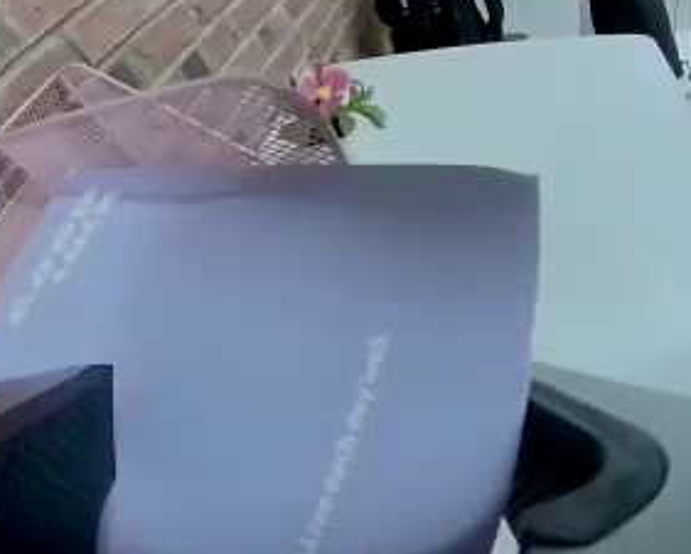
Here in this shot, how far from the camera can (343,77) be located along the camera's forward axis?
13.81 inches

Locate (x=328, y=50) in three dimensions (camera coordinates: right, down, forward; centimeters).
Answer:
(-3.2, -49.7, 71.8)

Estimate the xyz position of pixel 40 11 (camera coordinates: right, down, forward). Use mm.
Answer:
(-285, -232, 219)

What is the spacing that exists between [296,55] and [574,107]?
1.605ft

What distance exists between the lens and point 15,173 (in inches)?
9.68

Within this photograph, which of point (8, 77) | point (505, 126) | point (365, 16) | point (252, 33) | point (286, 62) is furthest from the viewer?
point (365, 16)

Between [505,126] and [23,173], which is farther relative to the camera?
[505,126]

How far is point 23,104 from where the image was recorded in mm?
236

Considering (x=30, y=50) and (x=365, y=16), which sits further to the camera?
(x=365, y=16)

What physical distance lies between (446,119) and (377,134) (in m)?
0.094

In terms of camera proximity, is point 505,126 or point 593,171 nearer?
point 593,171

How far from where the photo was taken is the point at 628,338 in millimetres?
266

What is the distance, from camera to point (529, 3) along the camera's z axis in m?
1.029

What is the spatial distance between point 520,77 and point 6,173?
0.622 m

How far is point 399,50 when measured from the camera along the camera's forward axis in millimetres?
789

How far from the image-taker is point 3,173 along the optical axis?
23.6cm

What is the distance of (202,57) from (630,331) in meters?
0.559

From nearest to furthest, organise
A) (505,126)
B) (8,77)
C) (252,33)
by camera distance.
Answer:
(8,77) → (505,126) → (252,33)

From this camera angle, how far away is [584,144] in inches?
14.51

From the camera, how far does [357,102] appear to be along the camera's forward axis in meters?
0.383

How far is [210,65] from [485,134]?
38.0 centimetres

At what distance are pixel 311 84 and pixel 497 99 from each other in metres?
0.266

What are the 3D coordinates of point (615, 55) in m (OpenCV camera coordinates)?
(0.412, -0.301, 0.423)
